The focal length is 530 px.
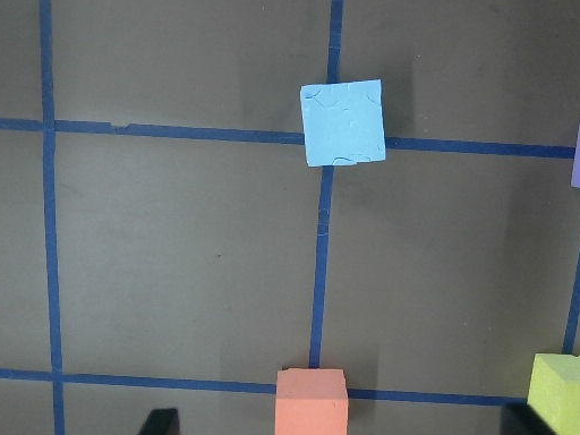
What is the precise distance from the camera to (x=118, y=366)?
503mm

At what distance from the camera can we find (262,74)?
45.1 centimetres

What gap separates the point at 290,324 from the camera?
0.491 metres

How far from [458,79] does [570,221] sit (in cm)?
16.2

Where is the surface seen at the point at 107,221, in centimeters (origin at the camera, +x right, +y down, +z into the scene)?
(-16.5, 0.4, 47.8)

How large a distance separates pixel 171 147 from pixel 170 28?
99mm

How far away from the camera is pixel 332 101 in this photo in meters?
0.396

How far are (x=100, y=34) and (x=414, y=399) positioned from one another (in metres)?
0.434

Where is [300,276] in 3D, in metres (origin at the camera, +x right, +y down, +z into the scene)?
(0.010, 0.055, 0.482)

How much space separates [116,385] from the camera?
50.7 cm

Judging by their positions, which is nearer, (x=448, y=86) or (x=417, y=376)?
(x=448, y=86)

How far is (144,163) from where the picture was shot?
18.40 inches

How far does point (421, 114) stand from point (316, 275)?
0.556ft

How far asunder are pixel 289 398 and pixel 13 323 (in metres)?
0.272

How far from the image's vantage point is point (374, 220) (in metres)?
0.471

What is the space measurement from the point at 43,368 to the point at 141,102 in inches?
10.68

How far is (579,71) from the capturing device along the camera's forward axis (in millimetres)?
442

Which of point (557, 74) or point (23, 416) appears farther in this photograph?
point (23, 416)

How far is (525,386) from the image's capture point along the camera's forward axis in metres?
0.496

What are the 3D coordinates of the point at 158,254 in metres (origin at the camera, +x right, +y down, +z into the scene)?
(-0.120, 0.034, 0.482)

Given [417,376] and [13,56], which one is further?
[417,376]
